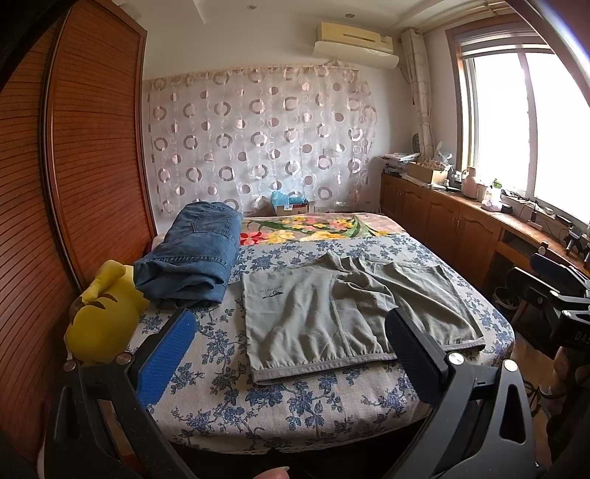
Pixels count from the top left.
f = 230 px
> distance from camera to the shorts near 347,310 (centimeters)? Just the number.
33.4
> distance from camera to the bed near 207,372 (centimeters)? Just the number.
23.8
> distance from camera to point 421,145 (centimeters)? Just the number.
170.2
